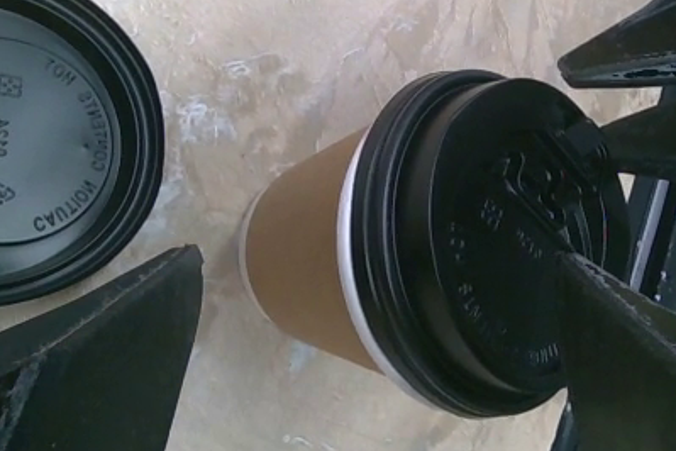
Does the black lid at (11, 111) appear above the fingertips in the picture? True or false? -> True.
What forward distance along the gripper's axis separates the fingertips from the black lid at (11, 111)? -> Estimated 5.4 cm.
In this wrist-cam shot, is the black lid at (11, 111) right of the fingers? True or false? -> false
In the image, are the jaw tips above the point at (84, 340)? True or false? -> True.
